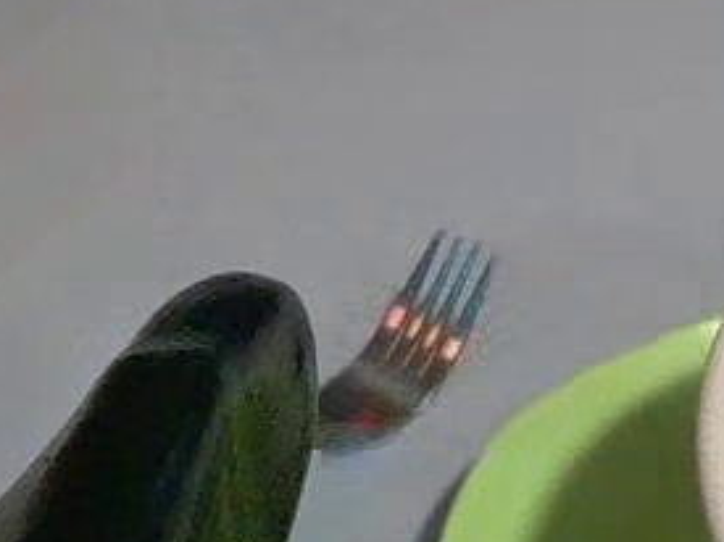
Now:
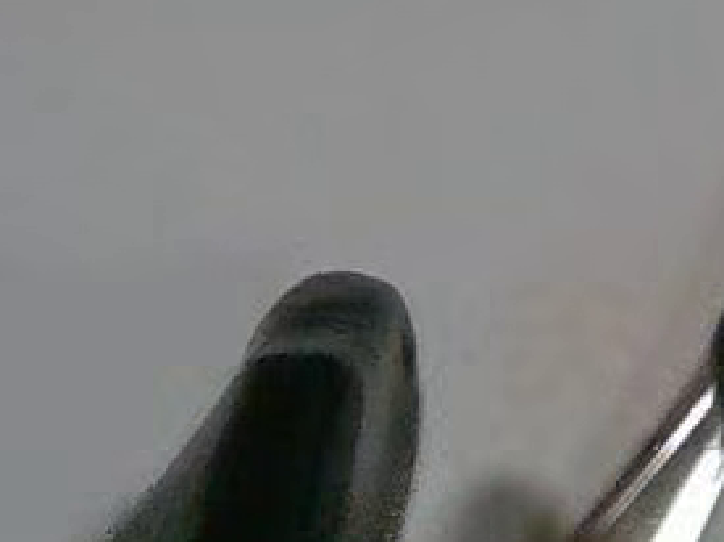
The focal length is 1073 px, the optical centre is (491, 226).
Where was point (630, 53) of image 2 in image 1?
hidden
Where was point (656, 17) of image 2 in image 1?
hidden
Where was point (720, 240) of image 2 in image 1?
hidden
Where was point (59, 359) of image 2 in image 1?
out of view
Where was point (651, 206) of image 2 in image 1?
hidden
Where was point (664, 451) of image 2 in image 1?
out of view
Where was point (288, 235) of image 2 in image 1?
out of view
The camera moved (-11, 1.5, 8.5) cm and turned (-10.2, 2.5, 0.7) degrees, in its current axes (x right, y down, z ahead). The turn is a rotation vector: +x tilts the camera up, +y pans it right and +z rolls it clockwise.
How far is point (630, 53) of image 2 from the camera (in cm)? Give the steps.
Match in image 1: hidden, so can't triangulate
Depth ≈ 18.8 cm
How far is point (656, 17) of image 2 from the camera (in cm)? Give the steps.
Match in image 1: hidden, so can't triangulate
Depth ≈ 19.5 cm
